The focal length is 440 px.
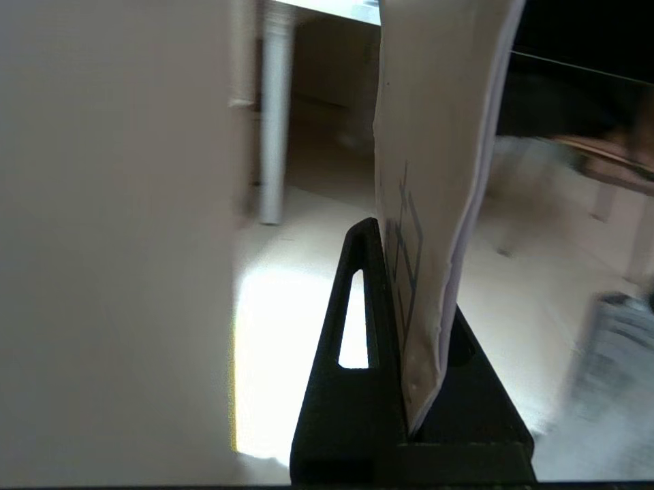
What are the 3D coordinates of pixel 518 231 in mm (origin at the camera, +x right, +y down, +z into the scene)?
(729, -49, 1672)

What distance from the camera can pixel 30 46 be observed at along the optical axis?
0.271 meters

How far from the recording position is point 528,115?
124.7 centimetres

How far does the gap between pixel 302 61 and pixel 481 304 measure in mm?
1643

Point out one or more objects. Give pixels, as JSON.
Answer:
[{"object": "sign", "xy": [436, 171]}]

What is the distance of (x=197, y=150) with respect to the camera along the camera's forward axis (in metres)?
0.424

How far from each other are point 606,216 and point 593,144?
758mm

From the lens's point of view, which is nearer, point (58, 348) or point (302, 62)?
point (58, 348)

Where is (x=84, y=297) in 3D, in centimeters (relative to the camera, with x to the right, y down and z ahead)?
(-20.6, 4.5, 38.3)

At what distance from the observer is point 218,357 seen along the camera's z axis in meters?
0.622

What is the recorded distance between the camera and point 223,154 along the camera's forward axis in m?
0.455

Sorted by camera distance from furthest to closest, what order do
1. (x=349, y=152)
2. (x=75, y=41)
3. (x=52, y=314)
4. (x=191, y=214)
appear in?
(x=349, y=152) > (x=191, y=214) > (x=52, y=314) > (x=75, y=41)

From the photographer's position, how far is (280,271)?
1.353 m

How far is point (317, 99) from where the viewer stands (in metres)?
2.411

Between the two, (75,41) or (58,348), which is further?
(58,348)

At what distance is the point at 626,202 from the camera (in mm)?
1980

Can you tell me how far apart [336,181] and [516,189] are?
0.785 meters

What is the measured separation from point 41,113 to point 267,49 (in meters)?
1.009
